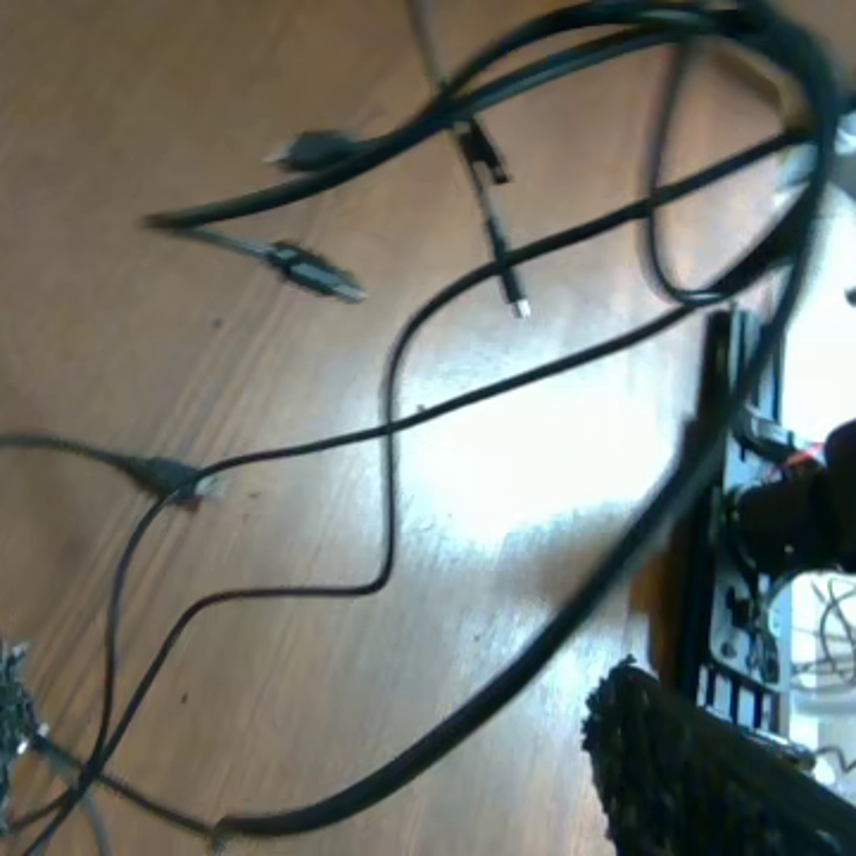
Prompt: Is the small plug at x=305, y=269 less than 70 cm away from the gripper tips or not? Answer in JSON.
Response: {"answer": true}

